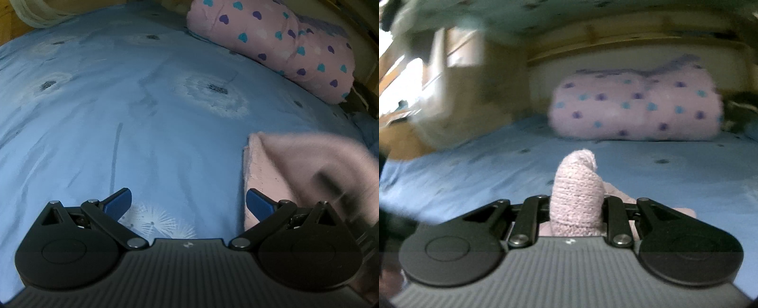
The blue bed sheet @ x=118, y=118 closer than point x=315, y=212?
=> No
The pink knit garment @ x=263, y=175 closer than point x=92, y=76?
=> Yes
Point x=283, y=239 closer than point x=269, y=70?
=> Yes
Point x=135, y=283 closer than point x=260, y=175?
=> Yes
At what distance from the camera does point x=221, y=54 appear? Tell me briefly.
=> Roughly 24.4 in.
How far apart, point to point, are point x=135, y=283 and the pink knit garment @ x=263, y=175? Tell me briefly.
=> Just about 8.2 in.
